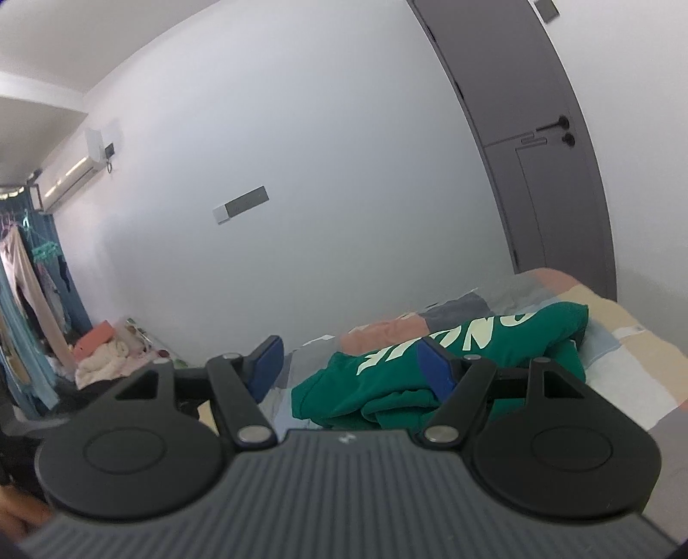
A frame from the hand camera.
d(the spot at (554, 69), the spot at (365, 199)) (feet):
3.6
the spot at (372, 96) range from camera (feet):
4.9
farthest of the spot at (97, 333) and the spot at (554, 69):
spot at (97, 333)
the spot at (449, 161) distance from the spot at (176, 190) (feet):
4.9
